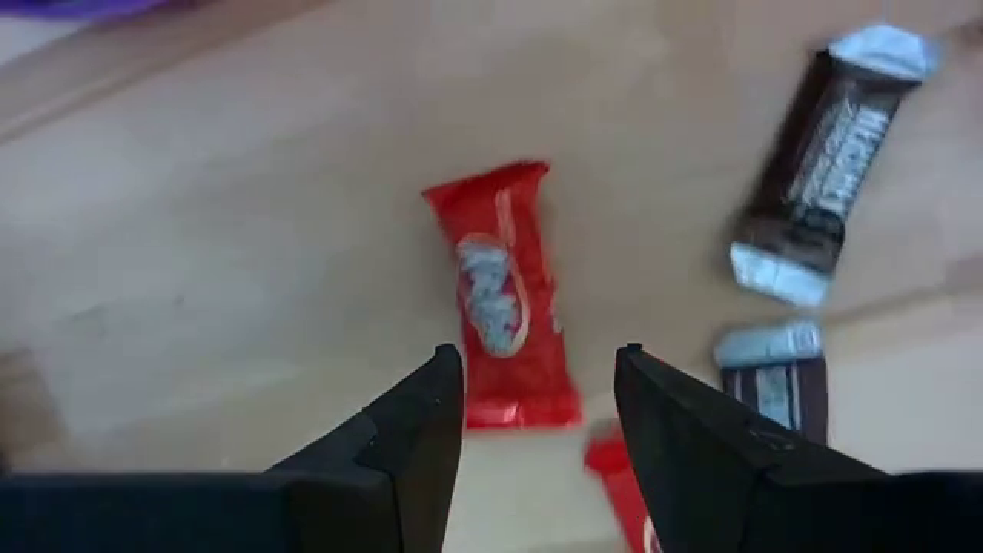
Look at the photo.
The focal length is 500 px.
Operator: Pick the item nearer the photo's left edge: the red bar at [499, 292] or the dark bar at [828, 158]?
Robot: The red bar.
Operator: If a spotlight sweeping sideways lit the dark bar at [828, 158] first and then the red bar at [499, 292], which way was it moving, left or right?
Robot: Left.
